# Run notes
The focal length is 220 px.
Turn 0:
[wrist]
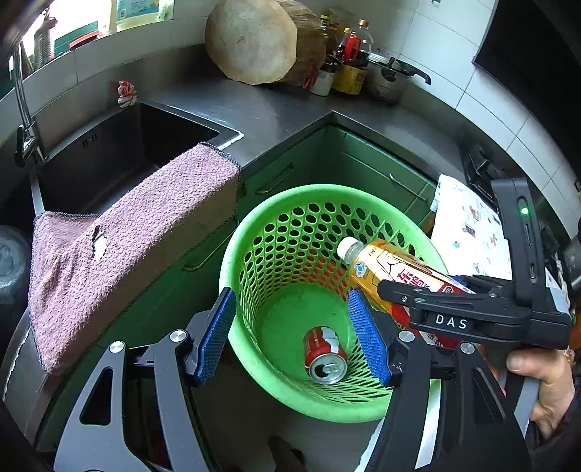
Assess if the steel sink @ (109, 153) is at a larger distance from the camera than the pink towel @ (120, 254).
yes
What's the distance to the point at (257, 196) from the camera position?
~0.426 metres
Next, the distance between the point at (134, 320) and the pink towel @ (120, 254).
~0.100 metres
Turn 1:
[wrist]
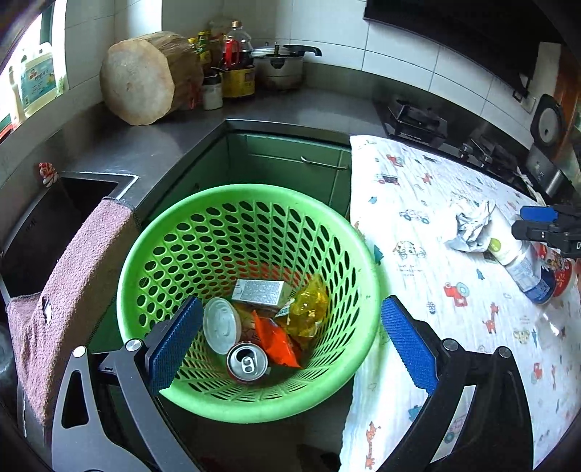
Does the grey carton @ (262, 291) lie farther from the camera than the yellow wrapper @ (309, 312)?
yes
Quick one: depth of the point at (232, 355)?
~0.264 metres
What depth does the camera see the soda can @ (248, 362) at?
~0.258 metres
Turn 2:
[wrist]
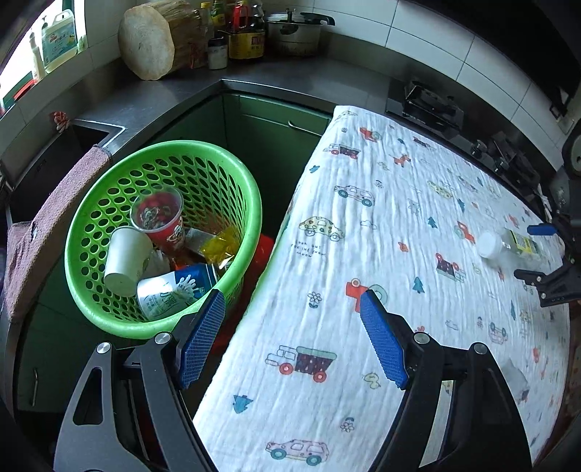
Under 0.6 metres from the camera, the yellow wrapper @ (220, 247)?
yes
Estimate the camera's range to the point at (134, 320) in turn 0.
~0.228 metres
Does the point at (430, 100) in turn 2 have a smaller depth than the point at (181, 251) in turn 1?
no
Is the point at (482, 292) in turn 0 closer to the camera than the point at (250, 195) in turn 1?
yes
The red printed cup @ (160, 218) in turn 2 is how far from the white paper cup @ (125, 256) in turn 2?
~0.134 metres
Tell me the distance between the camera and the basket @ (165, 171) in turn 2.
~0.304 metres
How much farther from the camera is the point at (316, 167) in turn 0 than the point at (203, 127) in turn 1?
0.195 metres
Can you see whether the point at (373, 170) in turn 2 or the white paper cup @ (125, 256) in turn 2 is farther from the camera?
the point at (373, 170) in turn 2
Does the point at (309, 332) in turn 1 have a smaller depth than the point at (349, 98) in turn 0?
yes
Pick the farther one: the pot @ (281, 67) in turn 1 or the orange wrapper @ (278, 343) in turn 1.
the pot
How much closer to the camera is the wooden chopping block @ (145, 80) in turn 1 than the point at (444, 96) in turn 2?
0.150 metres
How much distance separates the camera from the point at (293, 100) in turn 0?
~0.514 metres
